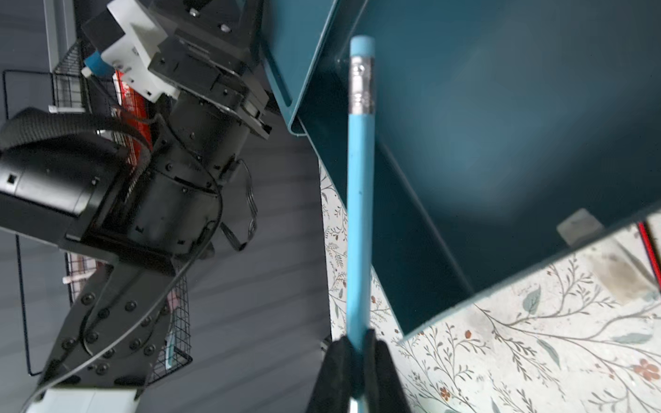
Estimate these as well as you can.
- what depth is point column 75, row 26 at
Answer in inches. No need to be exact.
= 18
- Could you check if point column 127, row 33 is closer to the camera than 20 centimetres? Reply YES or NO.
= NO
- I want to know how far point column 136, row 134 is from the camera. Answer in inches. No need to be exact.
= 10
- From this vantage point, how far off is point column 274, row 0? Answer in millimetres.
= 207
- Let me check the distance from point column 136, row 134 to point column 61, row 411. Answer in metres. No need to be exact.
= 0.17
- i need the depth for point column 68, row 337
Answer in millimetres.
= 230
